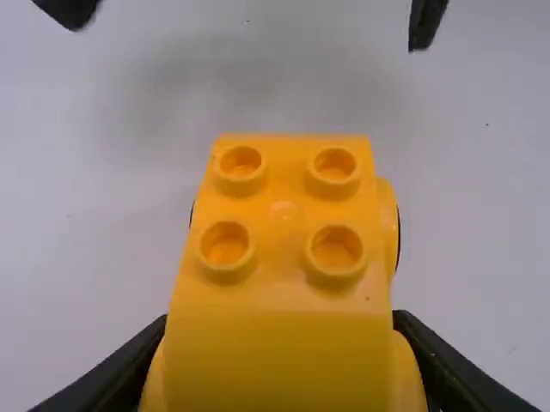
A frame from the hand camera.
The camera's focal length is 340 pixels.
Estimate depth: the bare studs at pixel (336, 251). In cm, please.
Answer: 7.0 centimeters.
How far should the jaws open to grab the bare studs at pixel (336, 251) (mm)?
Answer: 12 millimeters.
